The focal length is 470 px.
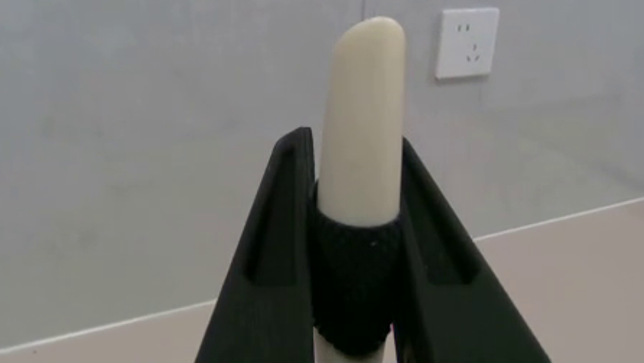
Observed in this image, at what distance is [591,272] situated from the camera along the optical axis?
0.74 m

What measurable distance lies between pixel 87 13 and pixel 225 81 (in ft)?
0.50

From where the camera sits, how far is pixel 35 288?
53.1 cm

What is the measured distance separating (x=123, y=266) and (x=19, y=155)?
0.575 feet

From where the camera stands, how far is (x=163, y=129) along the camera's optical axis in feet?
1.72

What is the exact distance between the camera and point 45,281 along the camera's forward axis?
0.53 meters

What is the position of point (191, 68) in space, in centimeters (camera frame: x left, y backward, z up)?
(14.3, -51.0, 12.3)

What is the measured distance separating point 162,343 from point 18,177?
25.2 centimetres

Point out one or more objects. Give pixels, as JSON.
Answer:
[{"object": "utensil", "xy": [364, 110]}]

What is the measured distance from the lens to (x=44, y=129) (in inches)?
18.57

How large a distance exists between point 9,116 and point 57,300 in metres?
0.22

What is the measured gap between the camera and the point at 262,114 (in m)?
0.57

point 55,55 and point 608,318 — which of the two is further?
point 608,318

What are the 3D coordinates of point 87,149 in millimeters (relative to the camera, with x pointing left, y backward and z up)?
(251, -498, 34)

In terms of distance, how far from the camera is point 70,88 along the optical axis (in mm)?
467

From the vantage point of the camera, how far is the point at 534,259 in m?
0.74
